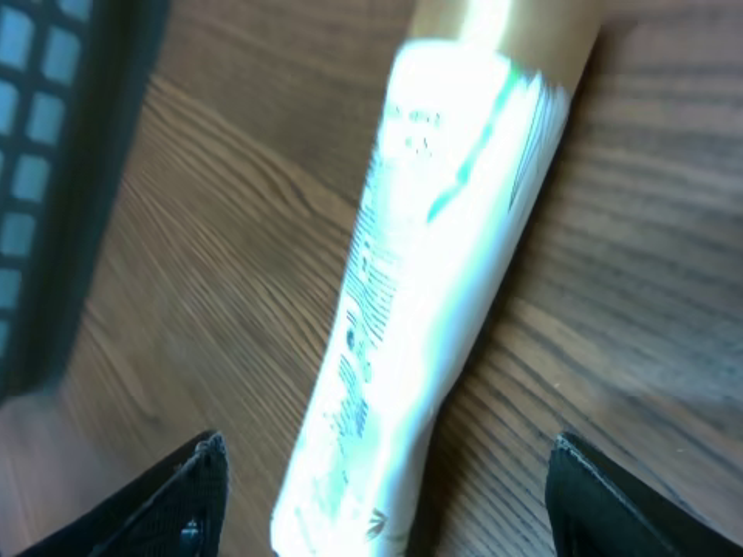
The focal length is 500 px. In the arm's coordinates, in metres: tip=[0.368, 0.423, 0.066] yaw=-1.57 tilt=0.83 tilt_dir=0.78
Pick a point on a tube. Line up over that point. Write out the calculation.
Tube: pixel (491, 56)
Spot straight below the gripper: (527, 417)
Error right in the picture ≈ 0.014 m (measured in the arm's xy plane; from this camera angle, the point appears left of the landing spot)
Error up in the picture ≈ 0.086 m
Picture right, in the arm's axes = (cos(yaw), sin(yaw)) = (cos(-1.57), sin(-1.57)) = (0.001, -1.000)
Picture up, in the arm's axes = (-sin(yaw), cos(yaw)) = (1.000, 0.001)
Move = error right · picture right + error up · picture up = 0.014 · (0.001, -1.000) + 0.086 · (1.000, 0.001) = (0.086, -0.014) m
Target = tip + move = (0.368, 0.423) + (0.086, -0.014) = (0.454, 0.409) m
Length of the move = √(0.086² + (-0.014)²) = 0.087 m
Lined up already (within 0.02 m)? 0.087 ≥ 0.02, so no
